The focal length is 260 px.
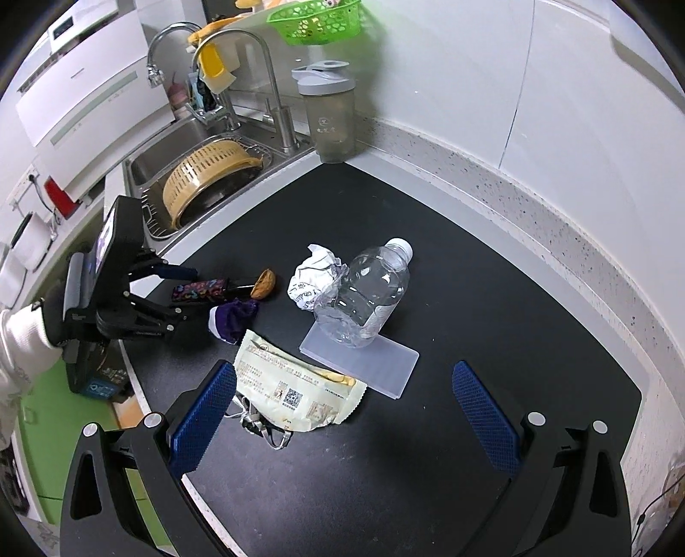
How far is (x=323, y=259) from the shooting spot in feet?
0.825

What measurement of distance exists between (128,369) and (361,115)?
0.548 meters

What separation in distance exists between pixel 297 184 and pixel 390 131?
0.180 m

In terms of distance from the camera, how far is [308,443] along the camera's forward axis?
21.2 cm

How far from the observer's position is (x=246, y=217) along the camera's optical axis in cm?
36.6

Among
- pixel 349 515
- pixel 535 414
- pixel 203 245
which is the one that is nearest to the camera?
pixel 535 414

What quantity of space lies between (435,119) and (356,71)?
166 millimetres

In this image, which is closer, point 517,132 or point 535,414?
point 535,414

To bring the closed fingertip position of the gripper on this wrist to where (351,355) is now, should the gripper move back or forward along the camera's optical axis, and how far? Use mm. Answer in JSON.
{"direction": "forward", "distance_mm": 114}

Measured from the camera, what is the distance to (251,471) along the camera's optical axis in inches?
7.80

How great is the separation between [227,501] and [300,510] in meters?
0.076

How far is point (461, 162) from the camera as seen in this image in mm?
322

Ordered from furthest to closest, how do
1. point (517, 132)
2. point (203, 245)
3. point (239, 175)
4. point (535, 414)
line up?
point (239, 175) → point (203, 245) → point (517, 132) → point (535, 414)

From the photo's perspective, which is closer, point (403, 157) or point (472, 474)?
point (472, 474)

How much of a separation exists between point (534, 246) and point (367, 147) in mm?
334

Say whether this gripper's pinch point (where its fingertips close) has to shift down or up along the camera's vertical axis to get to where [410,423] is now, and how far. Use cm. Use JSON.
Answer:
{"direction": "down", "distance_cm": 8.4}

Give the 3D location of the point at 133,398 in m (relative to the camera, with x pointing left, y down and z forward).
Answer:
(0.278, 0.142, 0.242)

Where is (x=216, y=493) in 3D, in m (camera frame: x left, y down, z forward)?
(0.129, 0.205, 0.184)

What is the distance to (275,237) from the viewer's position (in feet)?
1.108

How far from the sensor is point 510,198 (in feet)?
0.974

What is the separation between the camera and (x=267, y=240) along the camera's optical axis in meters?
0.336

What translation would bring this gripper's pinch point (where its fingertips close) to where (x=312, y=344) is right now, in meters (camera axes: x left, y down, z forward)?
(0.032, 0.016, 0.124)

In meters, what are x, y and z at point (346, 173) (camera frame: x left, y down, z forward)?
(-0.004, -0.189, 0.396)

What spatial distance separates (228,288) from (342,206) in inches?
7.49

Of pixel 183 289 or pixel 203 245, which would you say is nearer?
pixel 183 289

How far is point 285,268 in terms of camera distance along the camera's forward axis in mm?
311

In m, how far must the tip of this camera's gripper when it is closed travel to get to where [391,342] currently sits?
0.126
